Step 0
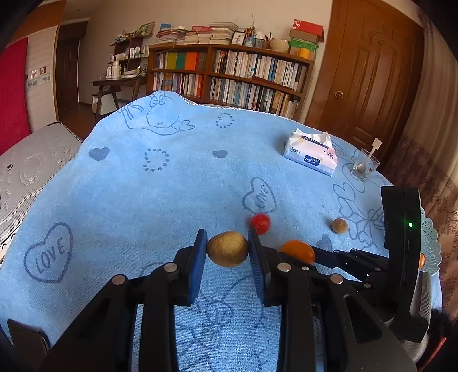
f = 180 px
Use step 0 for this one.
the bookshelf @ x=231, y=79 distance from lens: 123.6 centimetres
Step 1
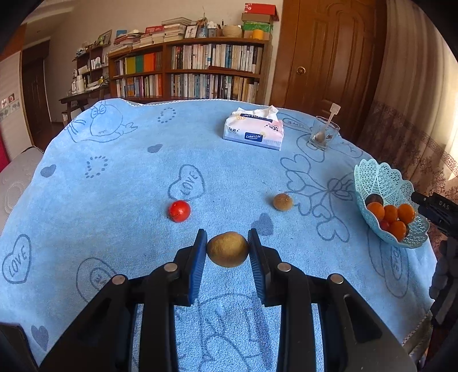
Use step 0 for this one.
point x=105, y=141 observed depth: 23.3 centimetres
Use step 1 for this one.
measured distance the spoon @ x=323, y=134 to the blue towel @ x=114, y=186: 46.8 centimetres
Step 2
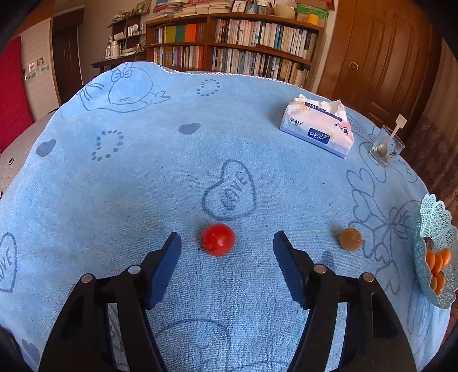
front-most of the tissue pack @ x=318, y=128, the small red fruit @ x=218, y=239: the small red fruit
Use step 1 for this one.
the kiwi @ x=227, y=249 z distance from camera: 10.7 centimetres
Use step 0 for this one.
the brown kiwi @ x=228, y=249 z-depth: 10.8 centimetres
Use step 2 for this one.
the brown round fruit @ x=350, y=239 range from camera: 14.4 centimetres
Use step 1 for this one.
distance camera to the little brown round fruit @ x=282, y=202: 23.4 centimetres
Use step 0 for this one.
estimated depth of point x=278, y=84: 109.2 centimetres
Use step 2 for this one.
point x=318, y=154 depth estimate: 24.6 centimetres
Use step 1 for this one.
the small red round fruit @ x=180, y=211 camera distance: 20.4 centimetres
